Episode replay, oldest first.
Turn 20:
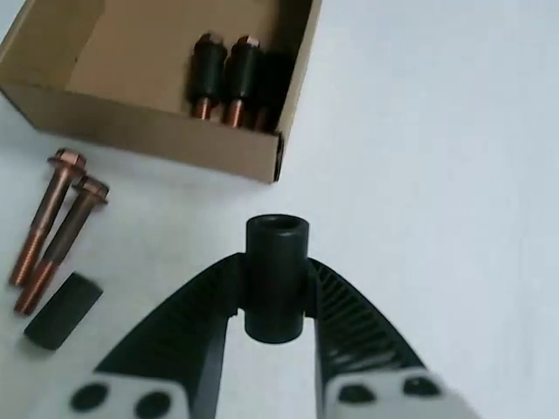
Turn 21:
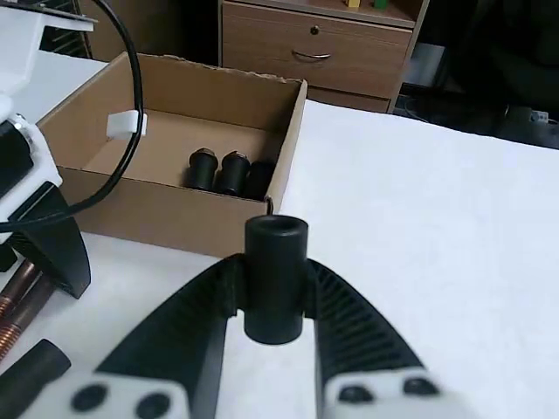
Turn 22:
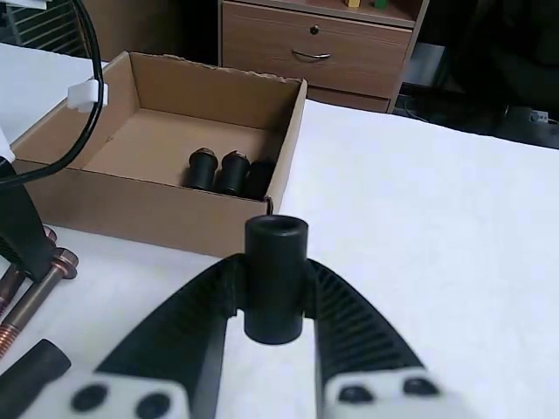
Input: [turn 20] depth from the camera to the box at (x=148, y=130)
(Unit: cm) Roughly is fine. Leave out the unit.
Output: 22
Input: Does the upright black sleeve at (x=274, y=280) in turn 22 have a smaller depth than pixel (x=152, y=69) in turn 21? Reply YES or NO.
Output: YES
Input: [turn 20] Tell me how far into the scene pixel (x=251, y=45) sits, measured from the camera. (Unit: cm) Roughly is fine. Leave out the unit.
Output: 25
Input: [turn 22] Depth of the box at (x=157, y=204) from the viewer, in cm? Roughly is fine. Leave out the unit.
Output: 23
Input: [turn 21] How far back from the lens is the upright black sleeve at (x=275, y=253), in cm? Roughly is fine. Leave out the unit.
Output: 12
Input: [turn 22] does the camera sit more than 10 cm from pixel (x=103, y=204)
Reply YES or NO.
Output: YES
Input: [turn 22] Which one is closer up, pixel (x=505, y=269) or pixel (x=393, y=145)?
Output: pixel (x=505, y=269)
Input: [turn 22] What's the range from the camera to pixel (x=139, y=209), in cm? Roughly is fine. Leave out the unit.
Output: 23
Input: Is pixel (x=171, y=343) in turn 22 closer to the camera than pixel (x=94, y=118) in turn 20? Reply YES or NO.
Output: YES
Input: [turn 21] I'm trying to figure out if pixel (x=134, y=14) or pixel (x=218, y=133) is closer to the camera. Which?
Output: pixel (x=218, y=133)
